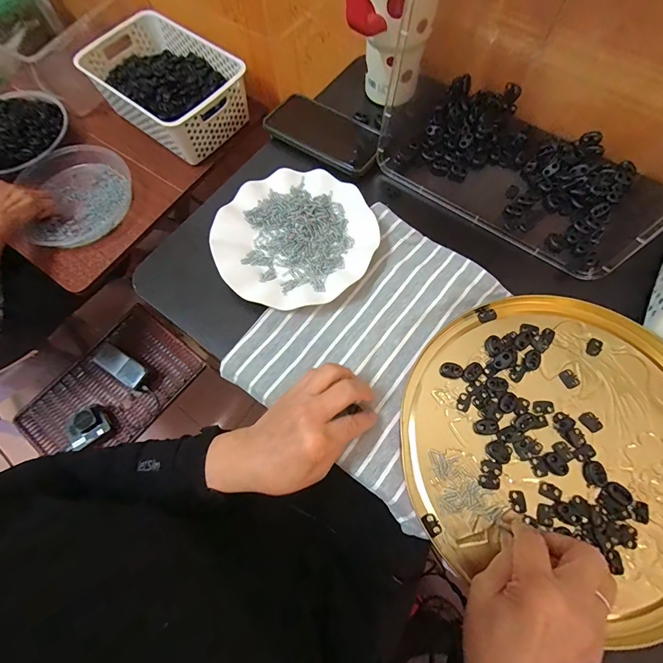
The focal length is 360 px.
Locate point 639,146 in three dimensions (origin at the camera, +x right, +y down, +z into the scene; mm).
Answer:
(366, -220, 426)

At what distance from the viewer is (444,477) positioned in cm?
33.5

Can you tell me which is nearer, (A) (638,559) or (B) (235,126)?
(A) (638,559)

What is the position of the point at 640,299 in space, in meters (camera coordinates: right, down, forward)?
(0.341, -0.035, 0.396)

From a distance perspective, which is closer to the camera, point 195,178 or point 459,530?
point 459,530

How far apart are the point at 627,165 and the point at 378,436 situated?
43.4cm

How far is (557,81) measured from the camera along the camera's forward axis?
16.94 inches

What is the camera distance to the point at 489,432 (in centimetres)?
34.5

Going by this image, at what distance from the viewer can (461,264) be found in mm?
401

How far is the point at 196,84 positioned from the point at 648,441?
0.938 m

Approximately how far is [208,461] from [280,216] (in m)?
0.285

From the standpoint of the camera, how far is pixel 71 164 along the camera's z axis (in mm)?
762

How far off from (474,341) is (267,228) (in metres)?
0.272

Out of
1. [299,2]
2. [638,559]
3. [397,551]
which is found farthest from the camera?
[299,2]

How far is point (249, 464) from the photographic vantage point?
12.04 inches

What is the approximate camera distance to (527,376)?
1.195 ft

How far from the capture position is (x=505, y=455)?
13.24 inches

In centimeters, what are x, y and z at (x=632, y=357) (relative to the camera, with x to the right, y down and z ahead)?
(30.4, 2.6, 36.2)

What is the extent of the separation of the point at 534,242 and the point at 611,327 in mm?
123

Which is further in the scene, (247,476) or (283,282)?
(283,282)

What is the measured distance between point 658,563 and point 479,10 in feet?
1.936

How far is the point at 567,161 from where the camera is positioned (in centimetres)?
44.5

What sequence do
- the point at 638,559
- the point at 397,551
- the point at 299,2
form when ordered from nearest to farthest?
1. the point at 638,559
2. the point at 397,551
3. the point at 299,2
